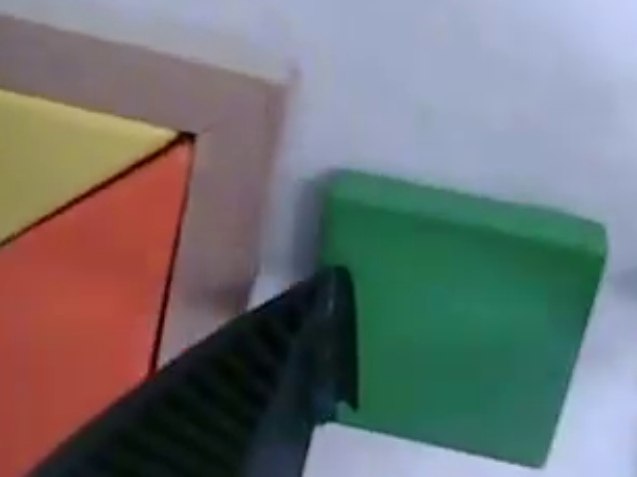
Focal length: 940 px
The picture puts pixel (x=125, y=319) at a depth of fourteen centimetres.
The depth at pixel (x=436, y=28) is twelve centimetres.
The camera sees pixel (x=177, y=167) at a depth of thirteen centimetres.
